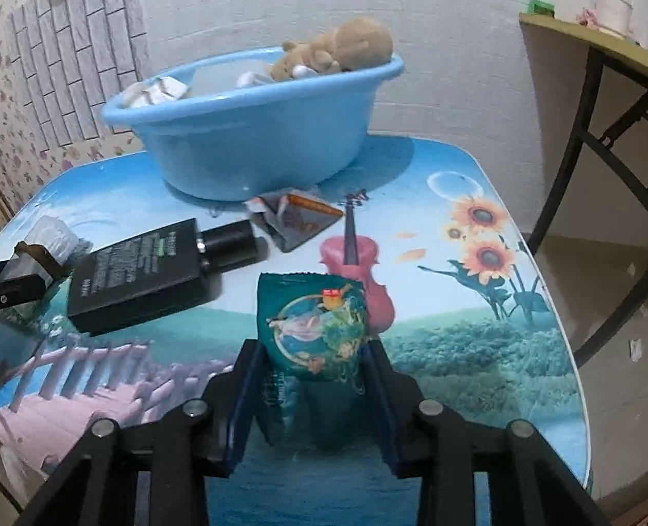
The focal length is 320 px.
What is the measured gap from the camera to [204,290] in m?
0.156

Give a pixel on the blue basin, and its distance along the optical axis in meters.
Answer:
(260,134), 0.173 meters

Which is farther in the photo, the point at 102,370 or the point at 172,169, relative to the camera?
the point at 172,169

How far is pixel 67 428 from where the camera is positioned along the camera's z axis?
104 millimetres

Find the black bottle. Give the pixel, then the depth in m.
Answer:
(147, 273), 0.149 m

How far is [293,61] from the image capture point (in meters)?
0.203

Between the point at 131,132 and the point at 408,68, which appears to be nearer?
the point at 408,68

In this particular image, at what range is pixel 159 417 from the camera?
11.6cm

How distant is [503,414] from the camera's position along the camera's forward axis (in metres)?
0.111

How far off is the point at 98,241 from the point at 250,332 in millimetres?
169

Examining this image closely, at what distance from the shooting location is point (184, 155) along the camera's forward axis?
185 millimetres

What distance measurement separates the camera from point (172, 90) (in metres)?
0.172

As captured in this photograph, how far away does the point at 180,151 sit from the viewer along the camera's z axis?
183 mm

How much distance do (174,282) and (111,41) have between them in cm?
86.5

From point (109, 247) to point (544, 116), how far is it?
2.965ft

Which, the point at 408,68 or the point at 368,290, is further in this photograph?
the point at 408,68

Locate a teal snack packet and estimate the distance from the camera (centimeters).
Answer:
(314,325), 10.5 centimeters

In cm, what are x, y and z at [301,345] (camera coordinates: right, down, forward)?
(-0.7, 2.7, 10.3)

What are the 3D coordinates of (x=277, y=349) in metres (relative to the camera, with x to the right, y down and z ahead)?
(-0.016, 0.029, 0.104)

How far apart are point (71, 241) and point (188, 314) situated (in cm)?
13.5
